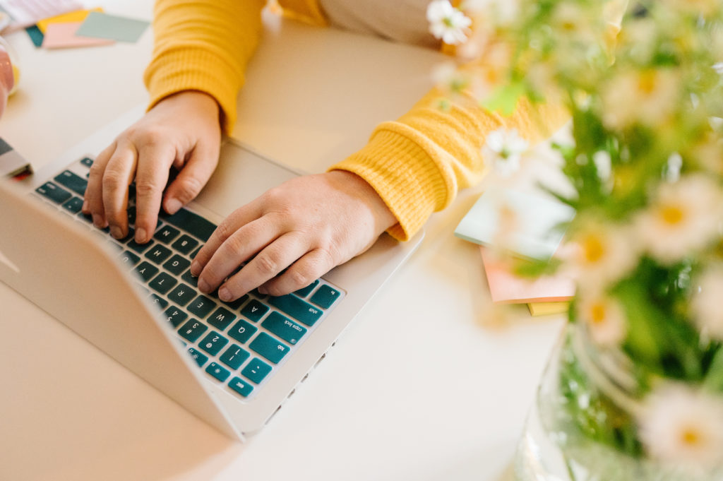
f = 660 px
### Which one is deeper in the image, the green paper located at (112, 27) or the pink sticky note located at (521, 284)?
That would be the green paper.

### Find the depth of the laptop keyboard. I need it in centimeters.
About 49.4 centimetres from the camera.

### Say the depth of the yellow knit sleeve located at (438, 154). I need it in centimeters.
55.1 centimetres.

